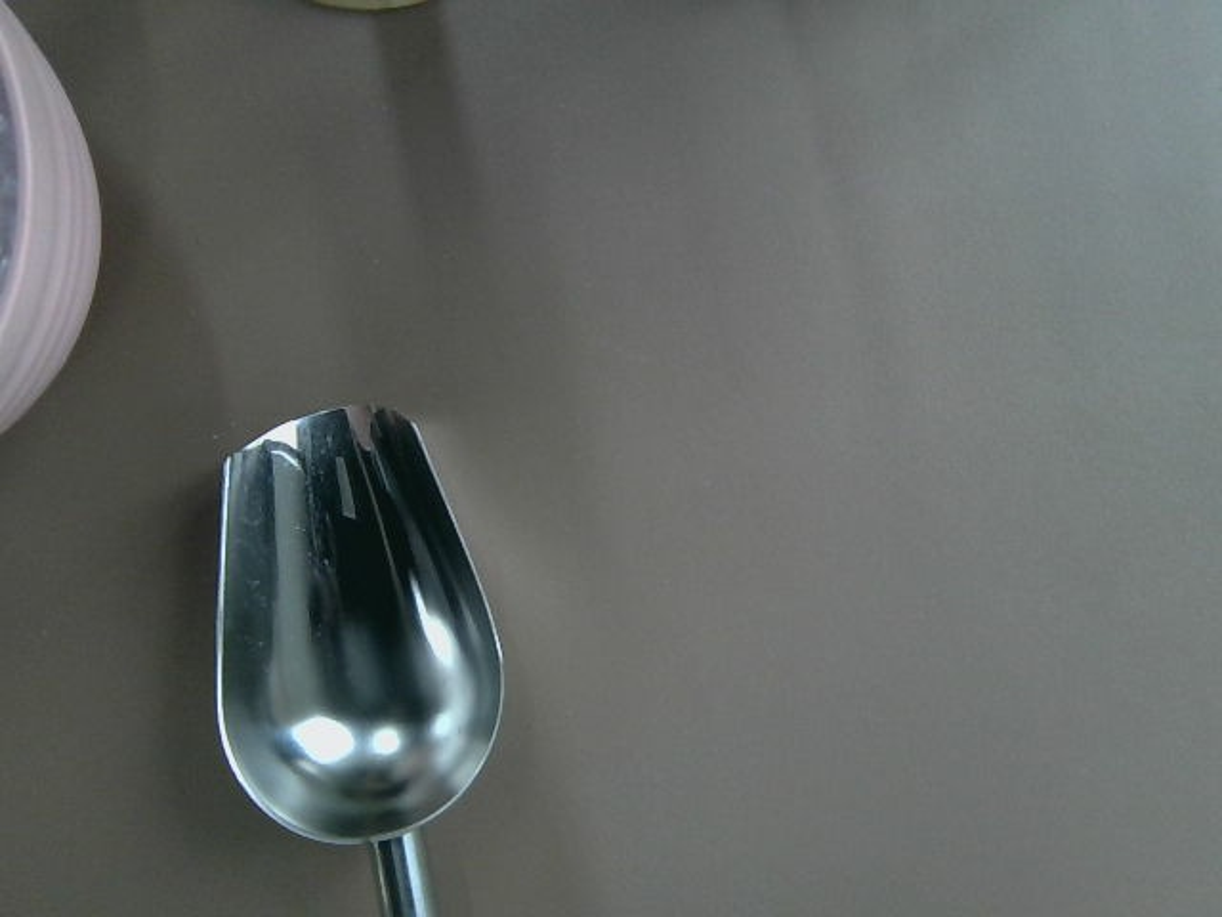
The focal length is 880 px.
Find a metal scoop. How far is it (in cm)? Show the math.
Position in the image: (358, 650)
Edges: (359, 407), (359, 841)
Size in pixels = 841 - 407 = 434 px
Real size ≈ 14.9 cm
Distance = focal length * real size / size in pixels = 880 * 14.9 / 434 = 30.2 cm
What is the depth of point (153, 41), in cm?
32.7
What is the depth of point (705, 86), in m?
0.33
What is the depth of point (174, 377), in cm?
33.1
